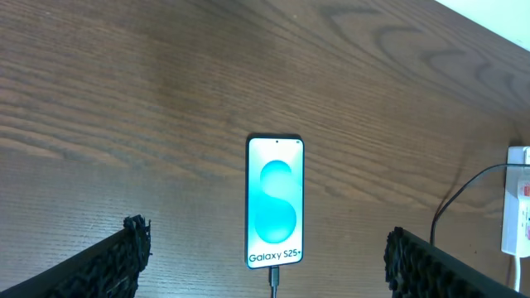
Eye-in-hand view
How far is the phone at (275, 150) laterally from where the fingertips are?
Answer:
Right by 0.4 inches.
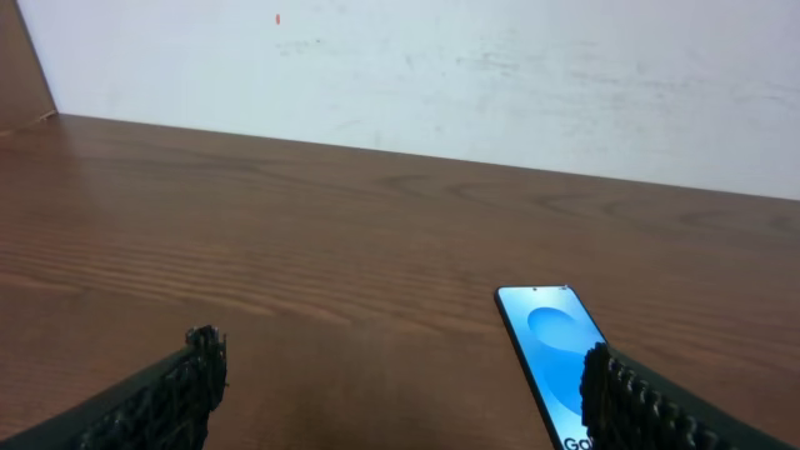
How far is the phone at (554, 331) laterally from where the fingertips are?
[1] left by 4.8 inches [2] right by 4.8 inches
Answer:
2
